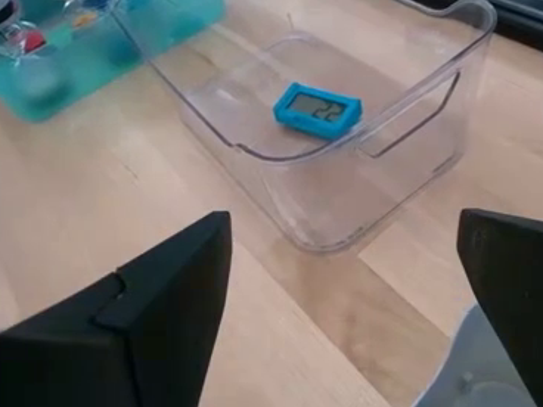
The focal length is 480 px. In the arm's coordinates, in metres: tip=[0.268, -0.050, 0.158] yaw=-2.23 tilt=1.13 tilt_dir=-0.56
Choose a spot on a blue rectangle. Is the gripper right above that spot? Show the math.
Blue rectangle: pixel (319, 109)
Spot straight below the gripper: below the image
Gap right in the image: about -0.036 m
Gap up in the image: about 0.225 m
Image right, in the arm's axes = (cos(yaw), sin(yaw)) = (cos(-2.23), sin(-2.23)) = (-0.612, -0.790)
Image up, in the arm's axes = (-sin(yaw), cos(yaw)) = (0.790, -0.612)
Move = gap right * image right + gap up * image up = -0.036 * (-0.612, -0.790) + 0.225 * (0.790, -0.612) = (0.200, -0.109) m
Target = tip + move = (0.268, -0.050) + (0.200, -0.109) = (0.468, -0.159) m
Distance to move = sqrt(0.200^2 + (-0.109)^2) = 0.228 m
Lined up (within 0.02 m)? 0.228 >= 0.02, so no
